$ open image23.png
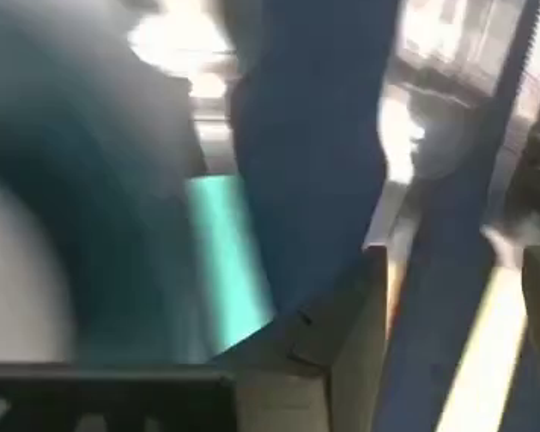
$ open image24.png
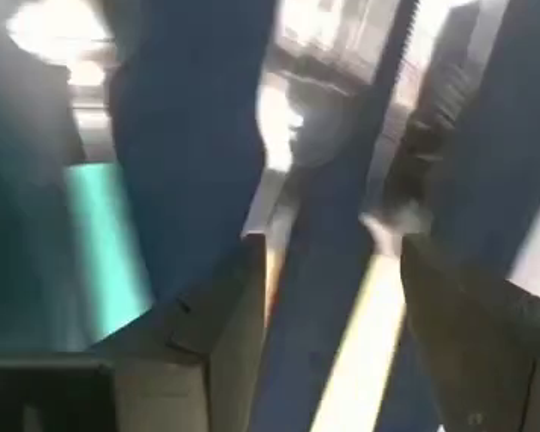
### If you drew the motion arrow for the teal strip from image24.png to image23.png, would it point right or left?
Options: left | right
right

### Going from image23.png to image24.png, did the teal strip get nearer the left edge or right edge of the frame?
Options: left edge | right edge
left edge

